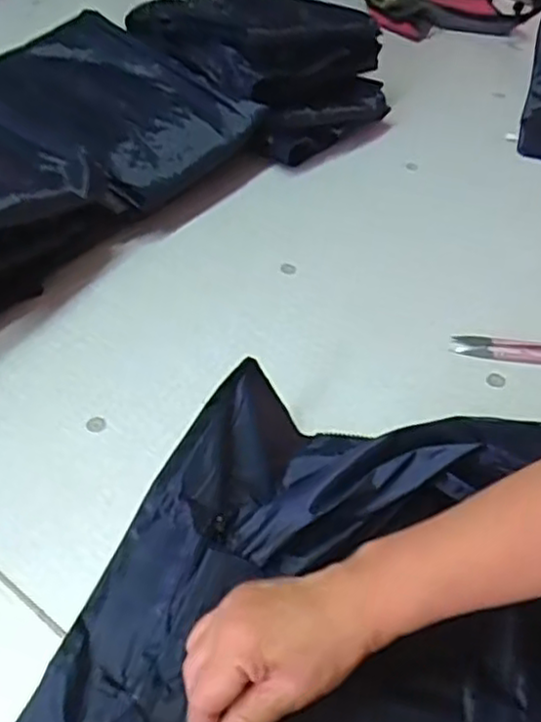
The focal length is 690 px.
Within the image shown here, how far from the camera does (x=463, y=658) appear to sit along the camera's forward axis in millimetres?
430

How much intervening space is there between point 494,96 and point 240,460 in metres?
0.676

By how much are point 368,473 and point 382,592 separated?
0.107 metres

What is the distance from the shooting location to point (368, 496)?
454 mm

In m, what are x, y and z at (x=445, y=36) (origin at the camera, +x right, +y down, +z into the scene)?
(0.265, -0.490, 1.029)

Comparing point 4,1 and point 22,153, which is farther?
point 4,1

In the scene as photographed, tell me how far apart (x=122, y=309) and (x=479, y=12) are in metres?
0.833

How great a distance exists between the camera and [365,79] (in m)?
0.871

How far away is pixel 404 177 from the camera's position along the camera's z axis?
802mm

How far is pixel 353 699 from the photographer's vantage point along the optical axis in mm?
409

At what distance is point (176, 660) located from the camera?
0.406 m

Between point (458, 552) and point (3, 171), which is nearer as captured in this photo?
point (458, 552)

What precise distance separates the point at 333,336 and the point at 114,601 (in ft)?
0.974

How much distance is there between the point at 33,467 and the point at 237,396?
157mm

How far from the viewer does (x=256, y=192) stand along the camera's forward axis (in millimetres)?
734

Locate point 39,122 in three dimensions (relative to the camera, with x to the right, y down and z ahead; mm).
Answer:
(-221, -228, 664)

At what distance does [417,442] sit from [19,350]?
0.334 m

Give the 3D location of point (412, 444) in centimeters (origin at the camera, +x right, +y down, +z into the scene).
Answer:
(9.4, 5.5, 45.9)

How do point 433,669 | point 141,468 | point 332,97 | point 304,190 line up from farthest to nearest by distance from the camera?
point 332,97 > point 304,190 > point 141,468 > point 433,669

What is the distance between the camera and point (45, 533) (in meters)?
0.469

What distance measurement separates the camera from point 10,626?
0.427 meters

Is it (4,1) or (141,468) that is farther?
(4,1)

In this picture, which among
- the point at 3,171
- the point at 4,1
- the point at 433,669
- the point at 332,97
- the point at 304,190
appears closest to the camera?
the point at 433,669
